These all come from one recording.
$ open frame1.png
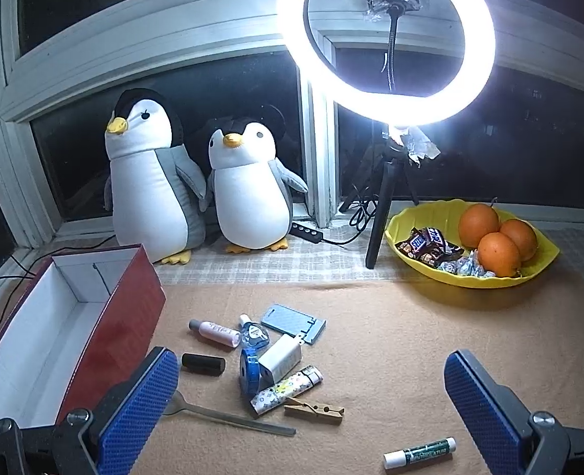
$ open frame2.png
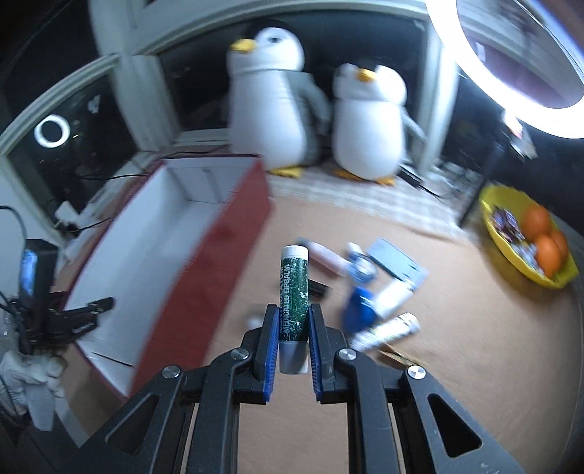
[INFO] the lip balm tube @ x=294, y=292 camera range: 117 millimeters
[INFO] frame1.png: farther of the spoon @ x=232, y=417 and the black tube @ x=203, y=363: the black tube
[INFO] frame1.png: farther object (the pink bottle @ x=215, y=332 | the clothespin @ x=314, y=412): the pink bottle
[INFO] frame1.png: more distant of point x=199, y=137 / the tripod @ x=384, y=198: point x=199, y=137
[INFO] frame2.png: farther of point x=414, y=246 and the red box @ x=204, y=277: point x=414, y=246
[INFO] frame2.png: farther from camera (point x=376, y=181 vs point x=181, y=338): point x=376, y=181
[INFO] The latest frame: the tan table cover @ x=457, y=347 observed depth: 202 millimeters
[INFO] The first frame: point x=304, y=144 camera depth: 517 millimeters
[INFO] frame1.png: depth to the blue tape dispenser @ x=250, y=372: 290 millimeters
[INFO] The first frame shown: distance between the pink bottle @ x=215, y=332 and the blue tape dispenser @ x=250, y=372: 96 millimeters
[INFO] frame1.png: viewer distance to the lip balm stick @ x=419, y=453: 220 millimeters
